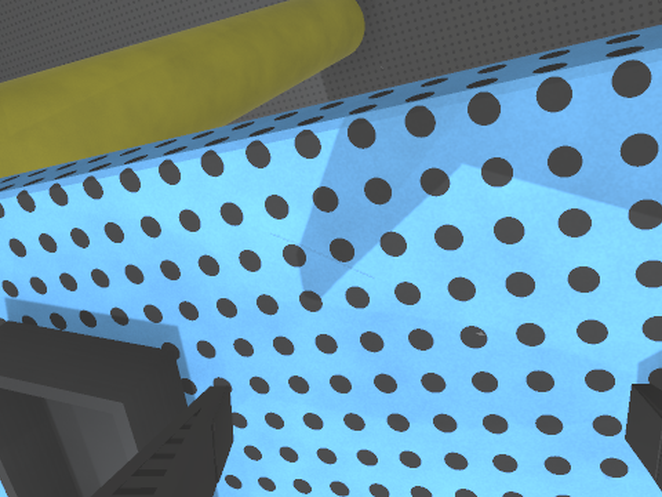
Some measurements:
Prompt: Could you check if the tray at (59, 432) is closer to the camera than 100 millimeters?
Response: No.

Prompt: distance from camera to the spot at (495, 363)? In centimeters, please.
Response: Depth: 15.9 centimeters.

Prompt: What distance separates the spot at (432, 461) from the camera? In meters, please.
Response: I'd estimate 0.184 meters.

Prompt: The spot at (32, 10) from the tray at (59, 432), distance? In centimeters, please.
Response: approx 97.3 centimeters

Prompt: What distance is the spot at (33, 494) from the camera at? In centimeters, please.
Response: The camera is 24.3 centimeters from the spot at (33, 494).

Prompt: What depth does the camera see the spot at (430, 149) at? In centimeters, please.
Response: Looks like 13.9 centimeters.

